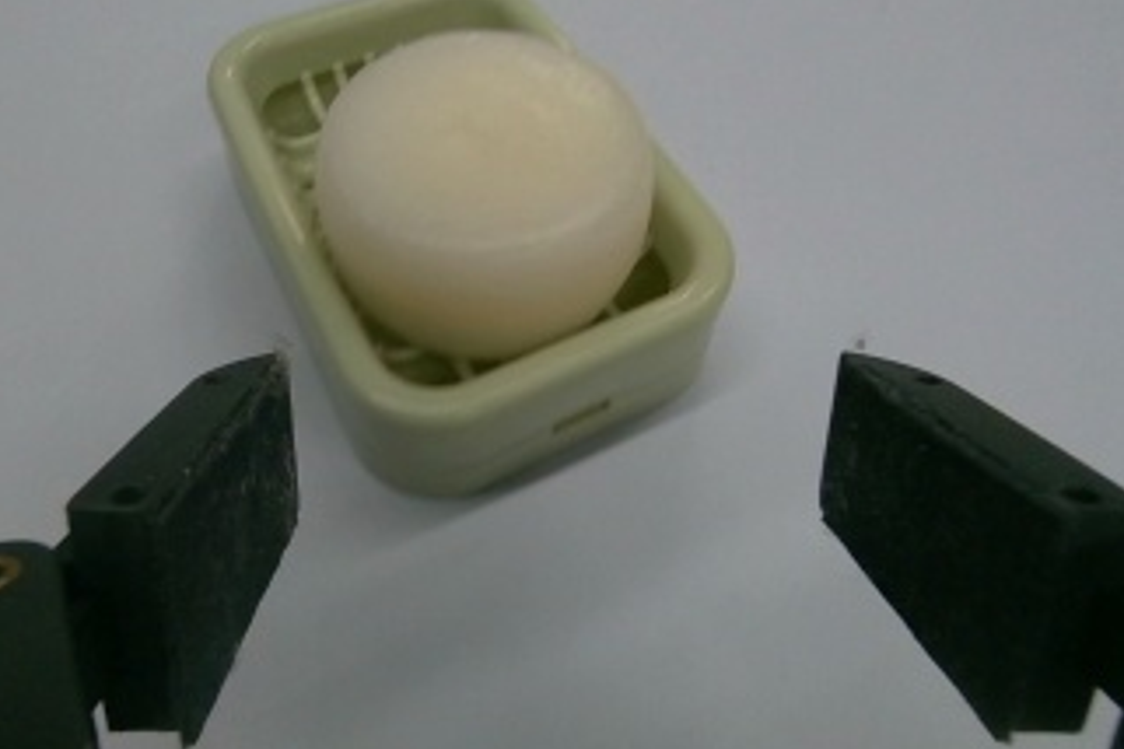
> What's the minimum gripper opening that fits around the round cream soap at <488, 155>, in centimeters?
Roughly 6.4 centimeters.
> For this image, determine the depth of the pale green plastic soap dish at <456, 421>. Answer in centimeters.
Roughly 13.6 centimeters from the viewpoint.
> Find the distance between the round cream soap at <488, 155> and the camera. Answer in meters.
The camera is 0.141 meters from the round cream soap at <488, 155>.
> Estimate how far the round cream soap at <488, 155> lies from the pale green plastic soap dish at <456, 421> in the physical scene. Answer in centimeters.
They're about 5.0 centimeters apart.
